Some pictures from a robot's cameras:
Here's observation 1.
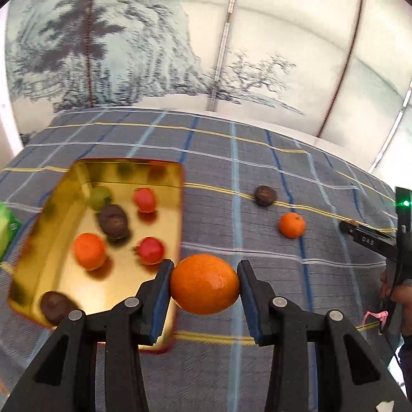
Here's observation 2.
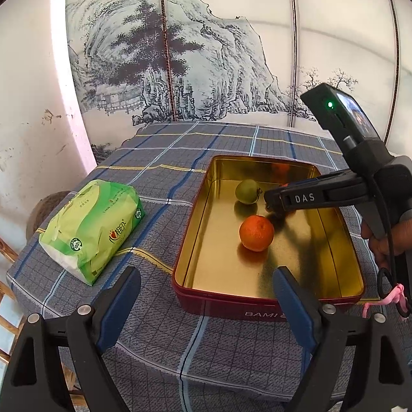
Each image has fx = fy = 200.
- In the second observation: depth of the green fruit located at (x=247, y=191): 0.27 m
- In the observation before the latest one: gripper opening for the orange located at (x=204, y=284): 0.04 m
